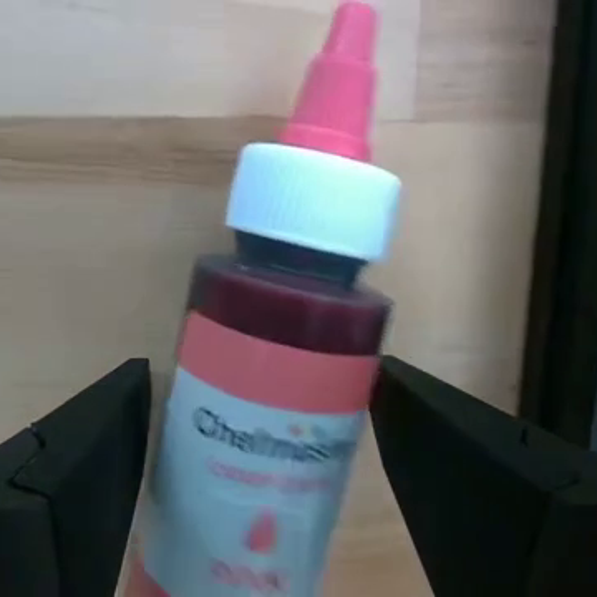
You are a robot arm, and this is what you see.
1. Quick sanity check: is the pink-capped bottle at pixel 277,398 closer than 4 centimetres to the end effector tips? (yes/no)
Yes.
